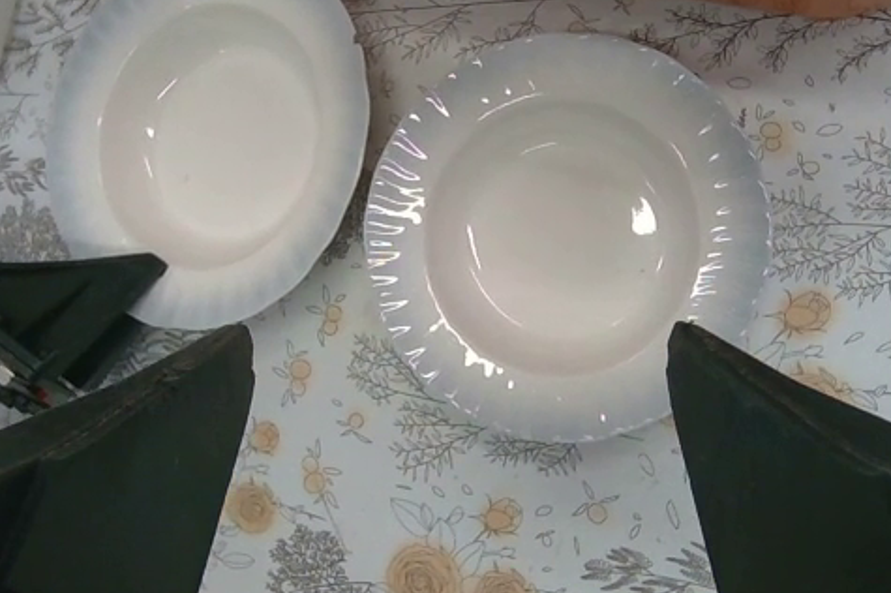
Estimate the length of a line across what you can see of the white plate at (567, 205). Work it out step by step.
Physical span ≈ 18.0 cm
Opposite edges: (426, 384), (704, 85)
Span in the image = √((704 − 426)² + (384 − 85)²) = 408 px
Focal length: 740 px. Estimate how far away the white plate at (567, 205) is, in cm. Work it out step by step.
Distance = focal length × physical span / span in the image = 740 × 18.0 / 408 = 32.6 cm
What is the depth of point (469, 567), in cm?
36.4
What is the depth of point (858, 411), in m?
0.096
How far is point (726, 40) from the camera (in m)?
0.345
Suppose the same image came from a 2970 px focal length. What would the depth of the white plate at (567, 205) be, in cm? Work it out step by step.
Distance = focal length × physical span / span in the image = 2970 × 18.0 / 408 = 131.0 cm
